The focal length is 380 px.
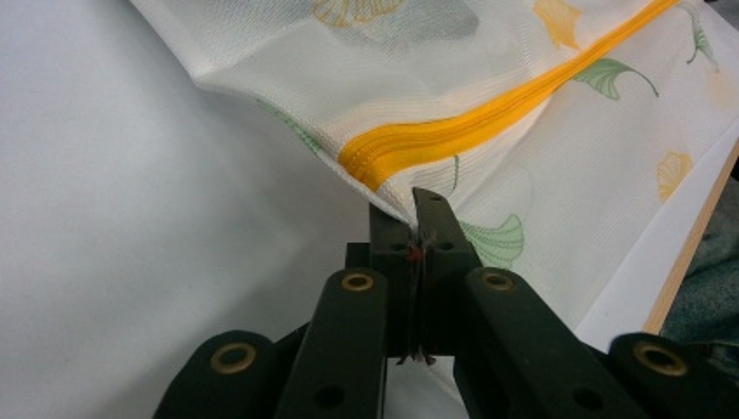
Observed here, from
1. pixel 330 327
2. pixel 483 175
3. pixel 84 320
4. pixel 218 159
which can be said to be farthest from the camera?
pixel 483 175

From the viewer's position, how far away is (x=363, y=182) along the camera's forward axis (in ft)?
0.34

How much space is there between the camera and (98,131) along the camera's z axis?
124 millimetres

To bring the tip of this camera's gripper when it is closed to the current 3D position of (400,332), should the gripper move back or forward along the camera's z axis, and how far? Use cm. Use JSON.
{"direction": "back", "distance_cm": 3.4}

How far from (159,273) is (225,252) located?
19mm

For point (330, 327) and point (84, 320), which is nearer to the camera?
point (330, 327)

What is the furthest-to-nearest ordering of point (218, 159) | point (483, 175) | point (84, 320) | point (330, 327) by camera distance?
1. point (483, 175)
2. point (218, 159)
3. point (84, 320)
4. point (330, 327)

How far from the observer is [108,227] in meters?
0.11

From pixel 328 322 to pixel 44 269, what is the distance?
93 mm

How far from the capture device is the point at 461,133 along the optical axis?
0.16 m

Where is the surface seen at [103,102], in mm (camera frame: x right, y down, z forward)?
(-91, -37, 129)

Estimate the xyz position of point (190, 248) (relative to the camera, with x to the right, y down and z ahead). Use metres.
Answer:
(-0.056, 0.012, 0.117)

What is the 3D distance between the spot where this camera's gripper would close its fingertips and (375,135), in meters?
0.03

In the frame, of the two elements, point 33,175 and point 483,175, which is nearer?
point 33,175

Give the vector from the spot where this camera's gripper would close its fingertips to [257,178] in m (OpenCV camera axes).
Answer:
(-0.050, -0.018, 0.021)

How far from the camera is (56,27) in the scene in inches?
5.33

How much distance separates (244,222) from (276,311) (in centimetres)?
3.1

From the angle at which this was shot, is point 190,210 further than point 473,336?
Yes

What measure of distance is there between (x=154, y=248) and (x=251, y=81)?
6.0 cm

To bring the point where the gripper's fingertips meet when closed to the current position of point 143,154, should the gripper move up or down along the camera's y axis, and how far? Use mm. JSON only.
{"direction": "up", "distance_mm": 26}

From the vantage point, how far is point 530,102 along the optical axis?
0.20m

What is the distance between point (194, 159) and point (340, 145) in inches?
2.27

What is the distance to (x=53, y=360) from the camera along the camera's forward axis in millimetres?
96

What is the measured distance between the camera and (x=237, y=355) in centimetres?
6.0

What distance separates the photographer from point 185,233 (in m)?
0.12

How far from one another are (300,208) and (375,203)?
44 millimetres

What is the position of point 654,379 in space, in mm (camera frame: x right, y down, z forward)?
(40, 24, 52)
